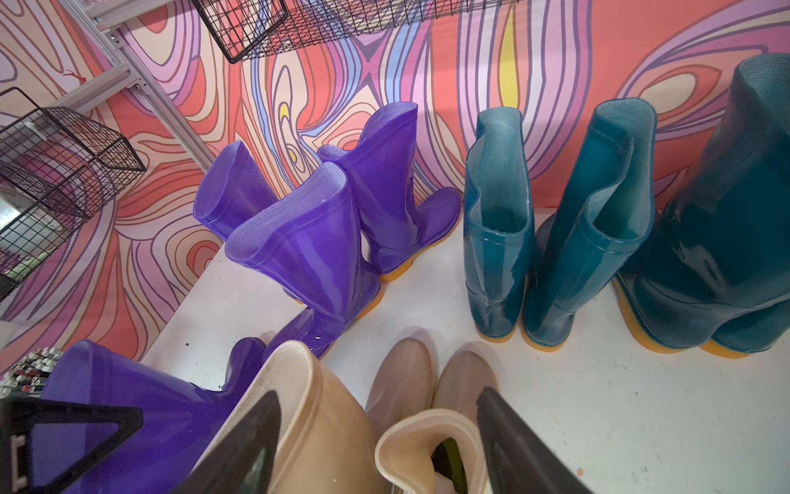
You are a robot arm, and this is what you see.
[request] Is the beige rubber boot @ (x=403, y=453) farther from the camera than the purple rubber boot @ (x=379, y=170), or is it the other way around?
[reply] The purple rubber boot
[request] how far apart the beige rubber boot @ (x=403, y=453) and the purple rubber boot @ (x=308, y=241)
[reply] Around 22 centimetres
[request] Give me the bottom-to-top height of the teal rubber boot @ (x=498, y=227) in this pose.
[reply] Around 28 centimetres
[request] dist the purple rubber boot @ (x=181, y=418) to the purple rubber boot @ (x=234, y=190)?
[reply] Around 26 centimetres
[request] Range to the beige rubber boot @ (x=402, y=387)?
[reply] Around 37 centimetres
